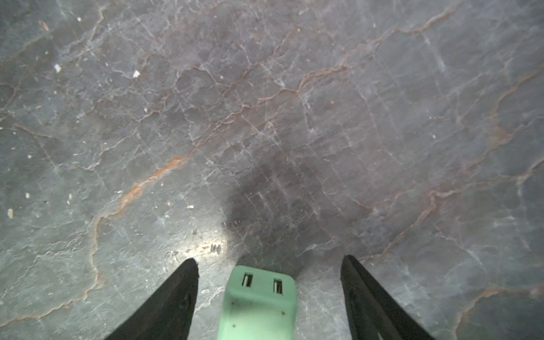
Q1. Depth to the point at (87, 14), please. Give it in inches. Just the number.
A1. 4.6

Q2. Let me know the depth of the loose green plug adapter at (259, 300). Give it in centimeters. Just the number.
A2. 10.1

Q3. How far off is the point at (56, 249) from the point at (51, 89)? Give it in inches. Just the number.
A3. 4.0

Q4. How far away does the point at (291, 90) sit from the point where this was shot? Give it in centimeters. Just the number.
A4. 11.4

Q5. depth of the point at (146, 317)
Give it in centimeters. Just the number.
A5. 6.1

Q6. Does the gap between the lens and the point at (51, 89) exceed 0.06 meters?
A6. yes

